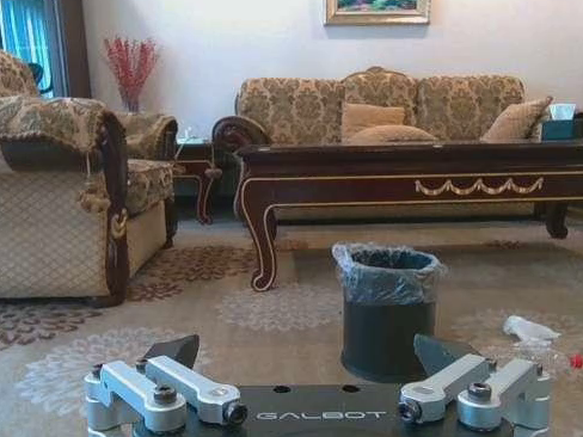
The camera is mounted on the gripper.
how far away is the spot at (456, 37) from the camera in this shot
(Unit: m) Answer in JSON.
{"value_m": 3.658}
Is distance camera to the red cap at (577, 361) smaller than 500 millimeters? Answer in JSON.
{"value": false}
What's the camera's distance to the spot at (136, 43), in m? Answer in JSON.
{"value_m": 3.546}
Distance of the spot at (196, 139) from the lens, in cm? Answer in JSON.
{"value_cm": 290.0}
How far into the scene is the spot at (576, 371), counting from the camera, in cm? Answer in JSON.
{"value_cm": 109.6}
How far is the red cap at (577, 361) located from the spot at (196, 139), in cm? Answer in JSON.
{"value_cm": 234.2}
